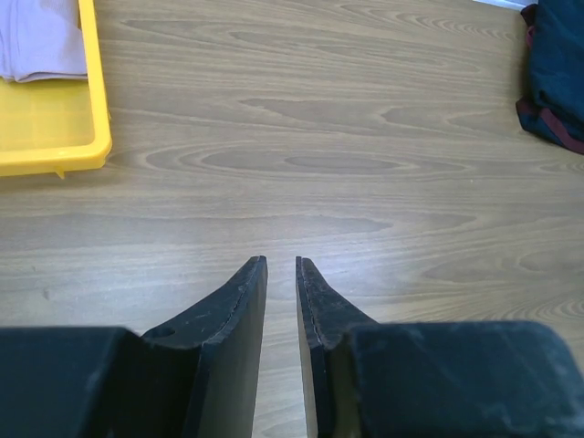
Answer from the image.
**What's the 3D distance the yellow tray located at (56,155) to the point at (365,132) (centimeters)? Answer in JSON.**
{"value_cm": 34.0}

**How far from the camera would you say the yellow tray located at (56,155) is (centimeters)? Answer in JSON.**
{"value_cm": 29.3}

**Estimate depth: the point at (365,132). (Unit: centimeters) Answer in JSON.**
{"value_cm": 46.0}

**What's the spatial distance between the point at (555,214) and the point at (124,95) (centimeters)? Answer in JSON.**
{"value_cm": 60.2}

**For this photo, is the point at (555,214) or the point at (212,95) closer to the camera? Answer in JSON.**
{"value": "point at (212,95)"}

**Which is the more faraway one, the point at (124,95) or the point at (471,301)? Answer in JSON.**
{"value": "point at (471,301)"}

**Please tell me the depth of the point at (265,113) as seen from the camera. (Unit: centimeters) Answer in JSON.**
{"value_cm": 42.5}

